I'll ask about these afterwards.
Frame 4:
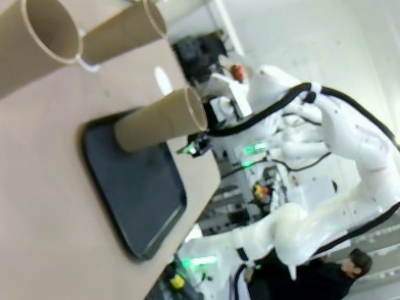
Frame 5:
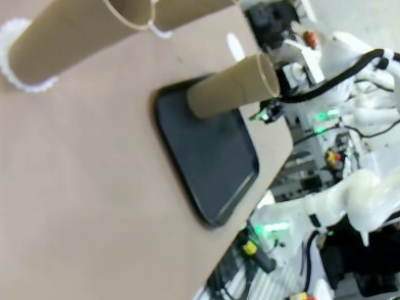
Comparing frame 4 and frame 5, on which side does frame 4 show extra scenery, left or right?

right

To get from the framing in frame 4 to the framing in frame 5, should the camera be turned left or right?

left

